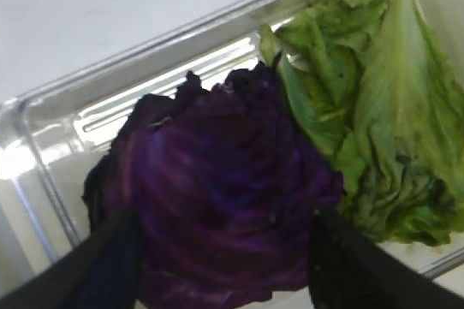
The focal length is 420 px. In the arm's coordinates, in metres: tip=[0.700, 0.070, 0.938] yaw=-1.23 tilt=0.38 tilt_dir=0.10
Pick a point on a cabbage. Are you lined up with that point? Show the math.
Cabbage: at (221, 179)
Where the gripper would land: (212, 211)
Offset right in the picture ~ 0.003 m
Offset up in the picture ~ 0.013 m
Picture right, in the arm's axes = (cos(yaw), sin(yaw)) = (cos(-1.23), sin(-1.23)) = (0.334, -0.942)
Picture up, in the arm's axes = (-sin(yaw), cos(yaw)) = (0.942, 0.334)
Move = offset right * picture right + offset up * picture up = 0.003 * (0.334, -0.942) + 0.013 * (0.942, 0.334) = (0.013, 0.002) m
Goal = tip + move = (0.700, 0.070) + (0.013, 0.002) = (0.713, 0.072) m
Length of the move = sqrt(0.013**2 + 0.002**2) = 0.013 m
Lined up (within 0.02 m)? 0.013 < 0.02, so yes
